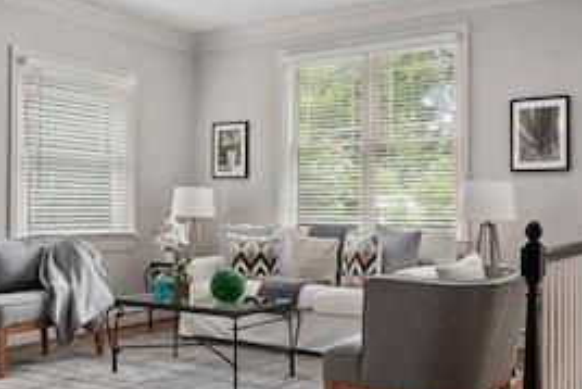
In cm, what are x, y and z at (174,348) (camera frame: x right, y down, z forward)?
(-83, 116, 512)

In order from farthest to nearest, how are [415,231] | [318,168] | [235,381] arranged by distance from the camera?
[318,168], [415,231], [235,381]

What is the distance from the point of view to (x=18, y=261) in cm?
500

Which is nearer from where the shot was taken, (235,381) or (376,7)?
(235,381)

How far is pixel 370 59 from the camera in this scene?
5.67 metres

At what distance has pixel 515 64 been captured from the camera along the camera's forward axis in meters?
4.75

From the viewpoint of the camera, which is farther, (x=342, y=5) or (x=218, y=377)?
(x=342, y=5)

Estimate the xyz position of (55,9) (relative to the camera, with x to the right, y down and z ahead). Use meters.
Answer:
(-1.84, -1.48, 5.81)

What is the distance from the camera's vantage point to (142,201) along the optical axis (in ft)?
21.2

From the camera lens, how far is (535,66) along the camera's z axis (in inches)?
183

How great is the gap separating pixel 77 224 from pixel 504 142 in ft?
12.0

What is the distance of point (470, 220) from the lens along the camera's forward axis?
175 inches

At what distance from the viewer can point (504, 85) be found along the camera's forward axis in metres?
4.81

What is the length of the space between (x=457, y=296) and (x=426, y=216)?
2804mm

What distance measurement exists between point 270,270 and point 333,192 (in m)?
0.94

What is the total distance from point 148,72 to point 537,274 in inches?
193

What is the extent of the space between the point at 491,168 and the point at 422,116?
79cm

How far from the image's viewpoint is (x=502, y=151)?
480cm

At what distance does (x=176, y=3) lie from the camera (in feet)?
19.2

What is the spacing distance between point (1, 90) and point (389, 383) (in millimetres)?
4119

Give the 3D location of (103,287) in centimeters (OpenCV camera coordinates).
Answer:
(-132, 69, 510)

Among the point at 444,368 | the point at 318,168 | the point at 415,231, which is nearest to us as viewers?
the point at 444,368
